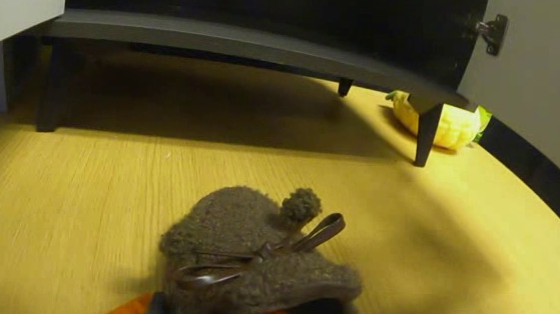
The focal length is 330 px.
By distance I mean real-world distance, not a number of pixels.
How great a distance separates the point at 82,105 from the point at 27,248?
0.696 ft

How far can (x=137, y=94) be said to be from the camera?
0.353 m

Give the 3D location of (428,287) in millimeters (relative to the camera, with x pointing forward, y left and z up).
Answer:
(232, -134, -122)

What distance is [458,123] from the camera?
1.511 feet

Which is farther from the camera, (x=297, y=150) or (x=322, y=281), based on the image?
(x=297, y=150)

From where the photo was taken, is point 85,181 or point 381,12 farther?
point 381,12

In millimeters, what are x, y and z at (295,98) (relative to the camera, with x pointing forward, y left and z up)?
(499, -26, 104)

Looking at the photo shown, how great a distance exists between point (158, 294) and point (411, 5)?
1.753ft

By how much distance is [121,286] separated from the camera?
0.152 meters

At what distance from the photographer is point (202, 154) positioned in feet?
0.950

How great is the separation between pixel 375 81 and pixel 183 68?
321 millimetres

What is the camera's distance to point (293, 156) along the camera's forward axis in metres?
0.338

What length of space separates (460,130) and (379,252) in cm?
33.1

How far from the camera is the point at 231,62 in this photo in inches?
21.85

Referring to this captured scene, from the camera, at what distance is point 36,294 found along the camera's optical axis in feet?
0.399

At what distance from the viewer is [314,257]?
13.5cm

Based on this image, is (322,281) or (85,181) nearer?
(322,281)
